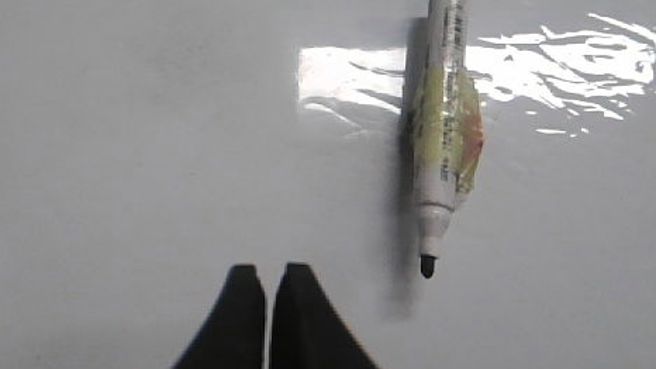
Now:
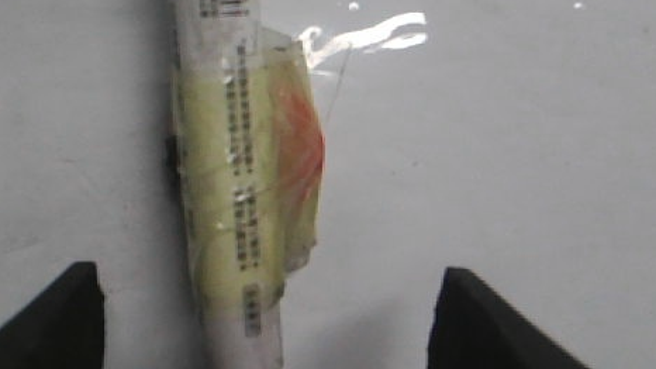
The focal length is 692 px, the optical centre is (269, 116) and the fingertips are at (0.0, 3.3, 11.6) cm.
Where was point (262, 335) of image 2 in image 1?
[448, 182]
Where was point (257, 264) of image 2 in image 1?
[450, 149]
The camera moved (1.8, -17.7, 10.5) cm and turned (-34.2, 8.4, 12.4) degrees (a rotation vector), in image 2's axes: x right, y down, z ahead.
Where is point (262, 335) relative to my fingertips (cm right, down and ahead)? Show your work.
In image 1: (448, 182)
Lens distortion: small
Without the rotation = (448, 182) rotated by (34.2, -8.4, -12.4) degrees = (321, -293)
Parallax in y = -293 − 335 = -628 px
Pixels from centre = -293 − 116 = -409 px
Depth = (focal length × move down − pixels from centre × move ahead) / parallax = (692 × (-17.7) − (-409) × 10.5) / (-628) = (-12248.4 − (-4294.5)) / (-628) = -7953.9 / (-628) = 12.7 cm
Right of the camera = (x − centre x) × depth / focal length = (262 − 269) × 12.7 / 692 = -0.1 cm
Down from the camera = (y − centre y) × depth / focal length = (335 − 116) × 12.7 / 692 = 4.0 cm
From the fingertips = (right, down, depth) − fingertips = (-0.1, 4.0, 12.7) − (0.0, 3.3, 11.6) = (-0.1, 0.7, 1.1) cm
Between the fingers? maybe
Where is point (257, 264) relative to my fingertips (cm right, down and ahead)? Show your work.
In image 1: (450, 149)
Lens distortion: small
Without the rotation = (450, 149) rotated by (34.2, -8.4, -12.4) degrees = (318, -337)
Parallax in y = -337 − 264 = -601 px
Pixels from centre = -337 − 116 = -453 px
Depth = (focal length × move down − pixels from centre × move ahead) / parallax = (692 × (-17.7) − (-453) × 10.5) / (-601) = (-12248.4 − (-4756.5)) / (-601) = -7491.9 / (-601) = 12.5 cm
Right of the camera = (x − centre x) × depth / focal length = (257 − 269) × 12.5 / 692 = -0.2 cm
Down from the camera = (y − centre y) × depth / focal length = (264 − 116) × 12.5 / 692 = 2.7 cm
From the fingertips = (right, down, depth) − fingertips = (-0.2, 2.7, 12.5) − (0.0, 3.3, 11.6) = (-0.2, -0.6, 0.9) cm
Between the fingers? maybe
